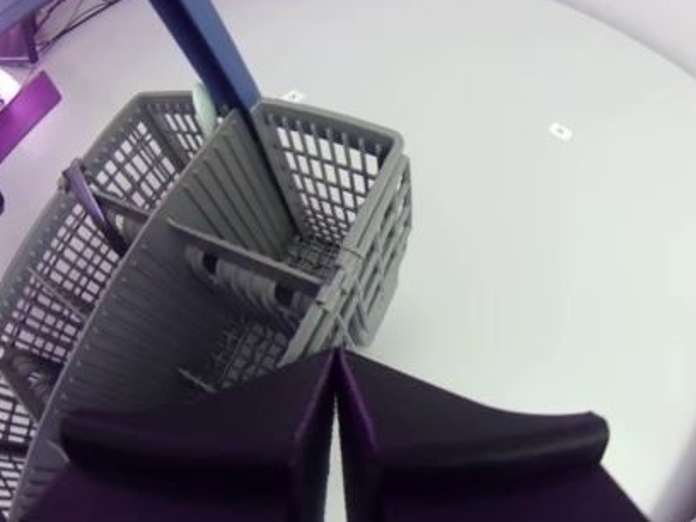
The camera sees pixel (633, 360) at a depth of 0.187 meters.
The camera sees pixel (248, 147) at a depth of 0.164 meters.
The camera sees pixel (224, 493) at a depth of 0.039 meters.
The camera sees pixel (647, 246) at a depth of 0.217 meters.
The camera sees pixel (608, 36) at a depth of 0.332 meters.
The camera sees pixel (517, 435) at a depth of 0.041 meters.
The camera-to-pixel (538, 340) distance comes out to 0.205 meters.
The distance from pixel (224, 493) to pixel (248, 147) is 0.151 meters.
